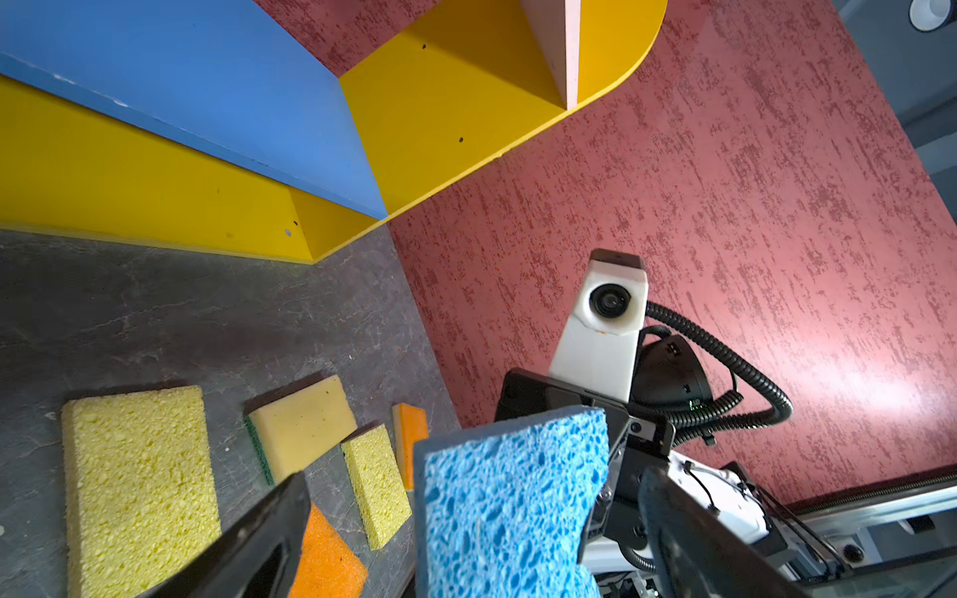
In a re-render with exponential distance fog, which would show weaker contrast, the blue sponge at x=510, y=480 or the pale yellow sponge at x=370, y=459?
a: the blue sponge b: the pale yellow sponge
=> b
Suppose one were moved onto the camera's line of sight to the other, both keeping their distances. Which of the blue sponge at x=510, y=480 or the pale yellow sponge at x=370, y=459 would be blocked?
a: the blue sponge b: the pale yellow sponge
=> b
